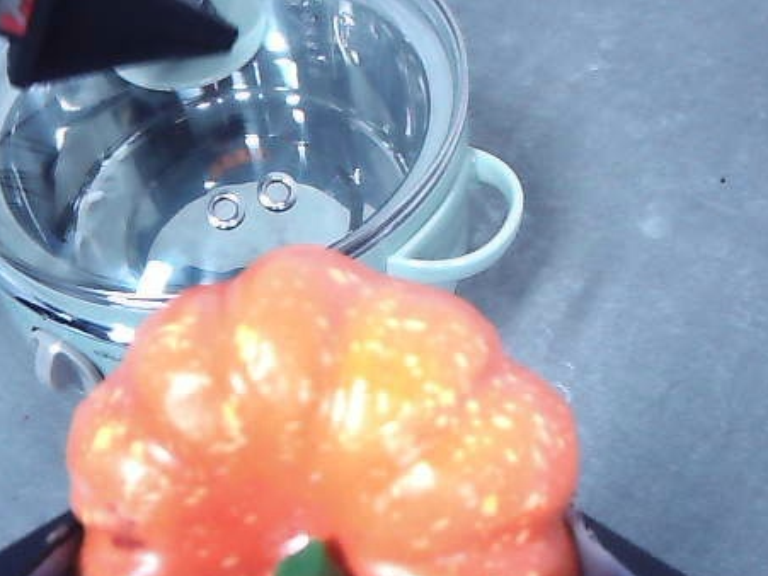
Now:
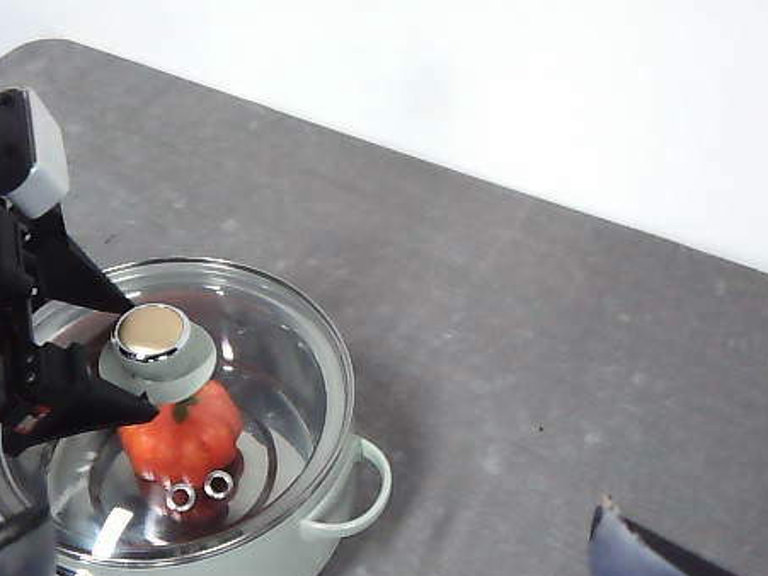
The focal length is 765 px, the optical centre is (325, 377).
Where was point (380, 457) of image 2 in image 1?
[507, 176]
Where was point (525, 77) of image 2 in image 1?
out of view
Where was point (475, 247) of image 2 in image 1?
out of view
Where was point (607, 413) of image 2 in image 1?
out of view
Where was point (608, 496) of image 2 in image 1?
out of view
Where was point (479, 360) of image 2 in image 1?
[636, 96]
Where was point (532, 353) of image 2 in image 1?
[711, 85]
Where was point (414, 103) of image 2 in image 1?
out of view
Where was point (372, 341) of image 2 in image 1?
[488, 78]
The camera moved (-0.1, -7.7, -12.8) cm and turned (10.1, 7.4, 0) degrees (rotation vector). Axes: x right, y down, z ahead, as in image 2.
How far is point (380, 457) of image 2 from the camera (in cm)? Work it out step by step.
In image 1: (507, 176)
Lens distortion: small
Without the rotation = (507, 176) rotated by (-10.1, -7.4, 0) degrees = (401, 318)
Disparity in y = 318 − 457 = -139 px
Pixels from centre = 318 − 377 = -59 px
Depth = (focal length × move down − pixels from centre × move ahead) / disparity = (765 × (-7.7) − (-59) × (-12.8)) / (-139) = (-5890.5 − 755.2) / (-139) = -6645.7 / (-139) = 47.8 cm
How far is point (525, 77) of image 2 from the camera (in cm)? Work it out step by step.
In image 1: out of view, so can't triangulate
Estimated depth ≈ 75.3 cm
